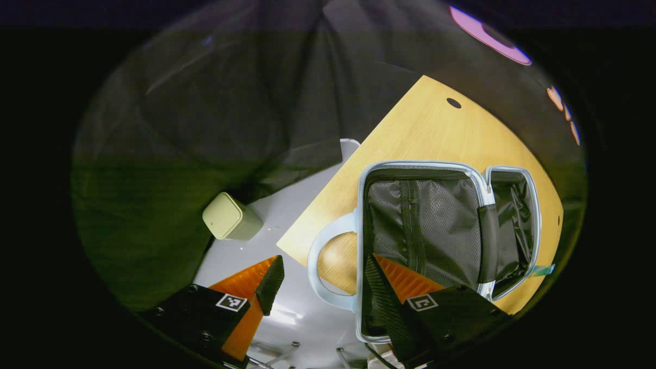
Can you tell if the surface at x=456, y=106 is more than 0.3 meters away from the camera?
yes
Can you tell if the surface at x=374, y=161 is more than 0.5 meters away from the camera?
no
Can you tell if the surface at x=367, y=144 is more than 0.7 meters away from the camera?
no
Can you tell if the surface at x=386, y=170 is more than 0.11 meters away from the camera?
yes
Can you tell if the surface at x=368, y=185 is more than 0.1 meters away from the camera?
yes
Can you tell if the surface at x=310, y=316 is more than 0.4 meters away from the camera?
yes
